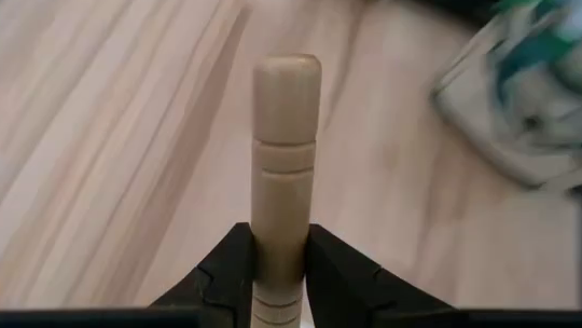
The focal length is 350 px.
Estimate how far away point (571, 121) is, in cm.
30.8
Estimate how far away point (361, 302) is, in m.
0.06
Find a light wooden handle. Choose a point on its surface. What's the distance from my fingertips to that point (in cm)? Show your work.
Where the fingertips would meet: at (280, 243), depth: about 11.0 cm
Light wooden handle: at (285, 147), depth: about 8.4 cm
Ahead = object depth - fingertip depth = 8.4 - 11.0 = -2.6 cm
Right of the fingertips: about -0.1 cm
Down from the fingertips: about -2.7 cm
Straight-line distance = sqrt(ahead^2 + right^2 + down^2) = sqrt((-2.6)^2 + (-0.1)^2 + (-2.7)^2) = 3.7 cm
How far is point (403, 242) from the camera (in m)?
0.36
